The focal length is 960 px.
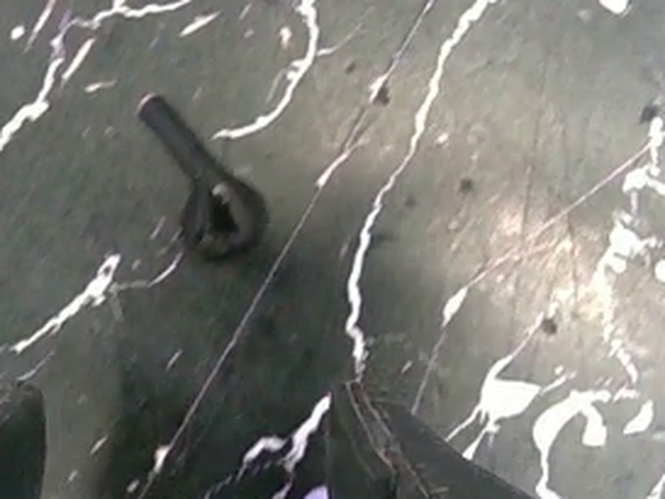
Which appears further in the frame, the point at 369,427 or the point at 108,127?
the point at 108,127

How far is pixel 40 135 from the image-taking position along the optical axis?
182mm

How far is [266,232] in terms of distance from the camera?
0.593 ft

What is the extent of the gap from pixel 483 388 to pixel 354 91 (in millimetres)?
60

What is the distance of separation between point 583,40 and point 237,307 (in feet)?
0.26

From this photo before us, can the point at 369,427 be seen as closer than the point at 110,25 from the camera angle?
Yes

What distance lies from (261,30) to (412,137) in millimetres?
34

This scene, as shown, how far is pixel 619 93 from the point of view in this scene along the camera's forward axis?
17.8 cm

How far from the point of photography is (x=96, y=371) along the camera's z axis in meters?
0.18

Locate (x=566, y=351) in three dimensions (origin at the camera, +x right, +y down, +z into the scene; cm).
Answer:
(4.2, 1.9, 17.9)

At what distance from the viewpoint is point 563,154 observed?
7.03 inches

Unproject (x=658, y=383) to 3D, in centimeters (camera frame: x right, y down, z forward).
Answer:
(5.9, 2.4, 17.9)

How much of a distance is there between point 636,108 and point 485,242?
0.04 m

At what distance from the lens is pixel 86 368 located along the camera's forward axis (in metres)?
0.18

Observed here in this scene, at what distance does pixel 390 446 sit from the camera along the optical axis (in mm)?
111

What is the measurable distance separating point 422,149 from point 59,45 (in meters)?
0.07

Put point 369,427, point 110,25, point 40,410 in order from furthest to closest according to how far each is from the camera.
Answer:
point 110,25 > point 40,410 > point 369,427

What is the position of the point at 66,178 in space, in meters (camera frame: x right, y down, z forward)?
(-0.051, -0.014, 0.182)

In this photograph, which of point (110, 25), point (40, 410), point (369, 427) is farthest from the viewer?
point (110, 25)

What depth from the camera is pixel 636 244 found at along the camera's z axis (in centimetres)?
17.8

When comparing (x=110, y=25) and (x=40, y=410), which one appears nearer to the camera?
(x=40, y=410)

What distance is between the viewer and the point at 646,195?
0.18 meters

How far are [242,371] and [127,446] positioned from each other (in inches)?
1.08
